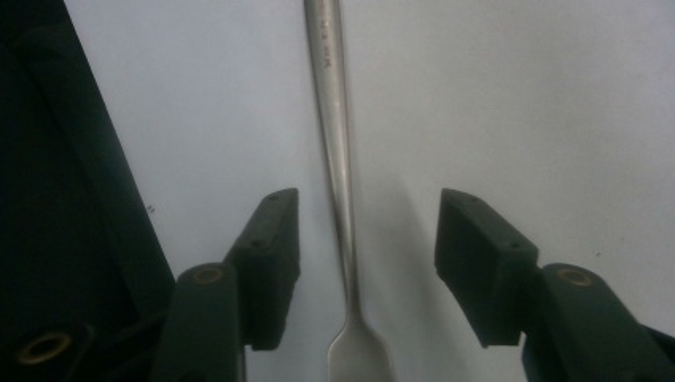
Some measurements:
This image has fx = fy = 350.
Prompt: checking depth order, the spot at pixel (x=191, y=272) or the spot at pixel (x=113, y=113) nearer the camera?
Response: the spot at pixel (x=191, y=272)

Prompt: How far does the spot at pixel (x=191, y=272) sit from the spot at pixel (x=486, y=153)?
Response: 106 mm

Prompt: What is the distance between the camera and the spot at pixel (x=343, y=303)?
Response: 127 mm

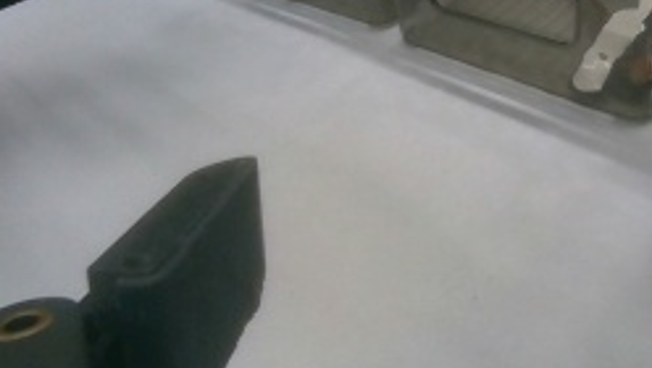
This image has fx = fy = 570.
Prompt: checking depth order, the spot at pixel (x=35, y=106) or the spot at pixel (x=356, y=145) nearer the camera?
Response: the spot at pixel (x=356, y=145)

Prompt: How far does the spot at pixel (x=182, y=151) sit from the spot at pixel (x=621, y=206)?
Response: 213 mm

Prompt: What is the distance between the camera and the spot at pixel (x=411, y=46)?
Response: 324 mm

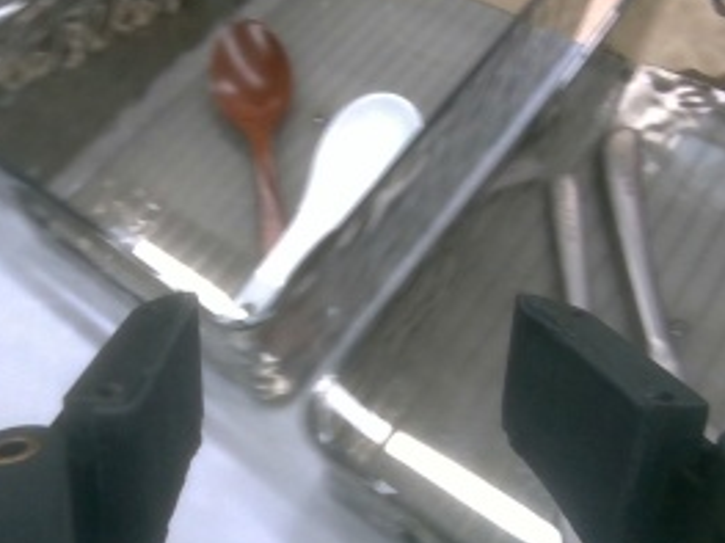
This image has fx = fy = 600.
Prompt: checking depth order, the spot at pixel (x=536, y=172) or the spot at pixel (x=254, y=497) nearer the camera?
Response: the spot at pixel (x=254, y=497)

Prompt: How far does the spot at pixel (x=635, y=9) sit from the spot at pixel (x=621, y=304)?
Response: 143 mm

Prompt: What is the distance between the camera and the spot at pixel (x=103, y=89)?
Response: 271 mm

